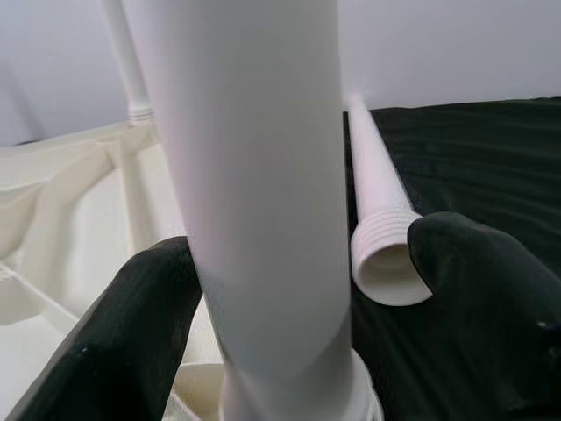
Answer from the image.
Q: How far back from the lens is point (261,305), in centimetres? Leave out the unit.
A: 7.1
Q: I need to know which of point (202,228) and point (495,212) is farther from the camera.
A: point (495,212)
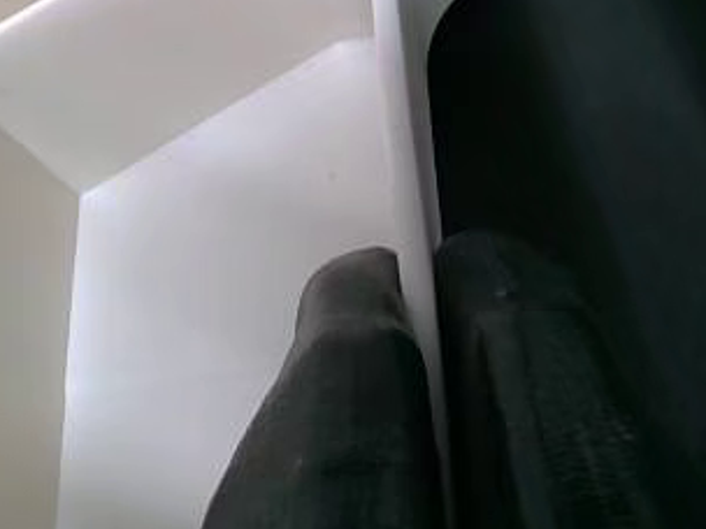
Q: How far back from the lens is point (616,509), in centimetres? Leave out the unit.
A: 5.7
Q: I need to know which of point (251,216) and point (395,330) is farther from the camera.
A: point (251,216)
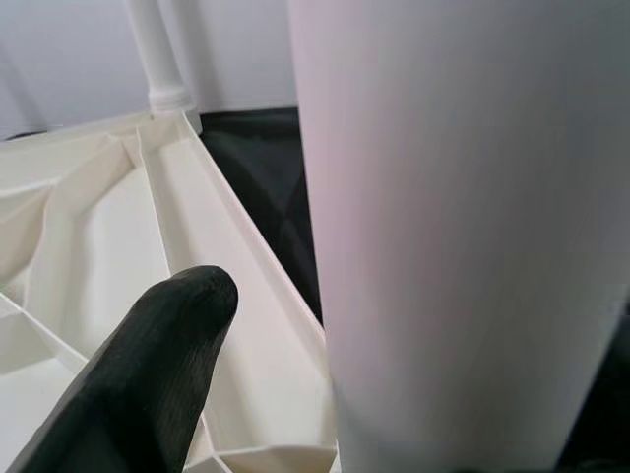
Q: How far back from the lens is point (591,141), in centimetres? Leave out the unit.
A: 4.3
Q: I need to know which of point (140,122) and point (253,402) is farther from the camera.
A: point (140,122)
